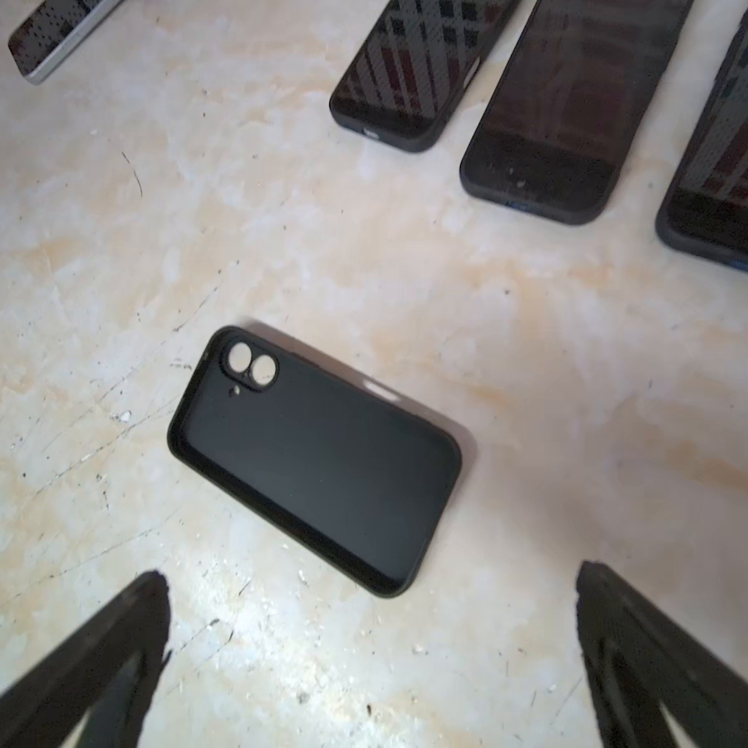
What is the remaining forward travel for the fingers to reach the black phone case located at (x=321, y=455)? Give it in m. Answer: 0.107 m.
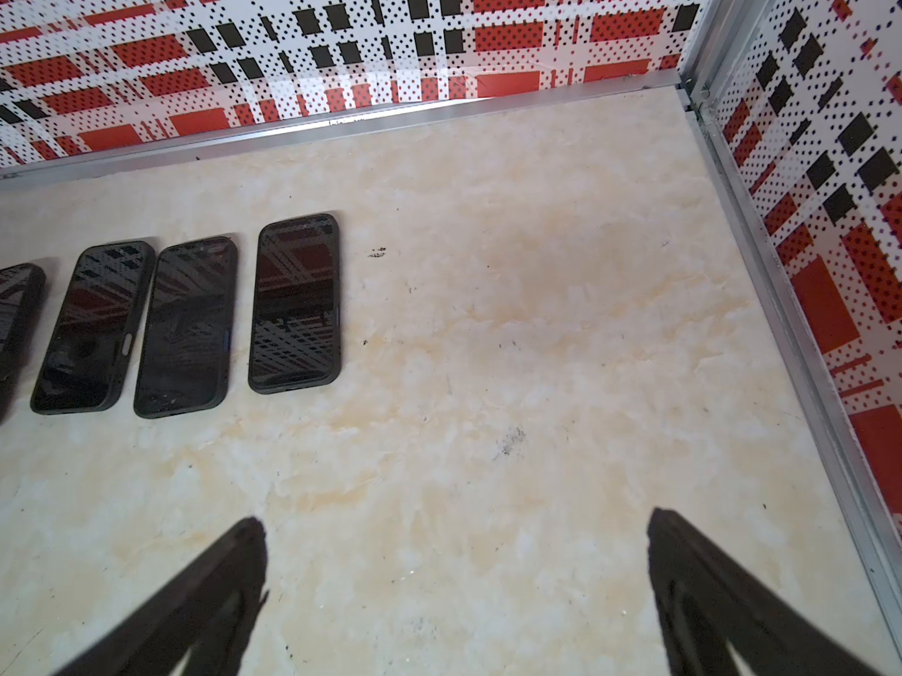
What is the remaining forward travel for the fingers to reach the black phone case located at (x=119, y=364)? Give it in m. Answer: 0.222 m.
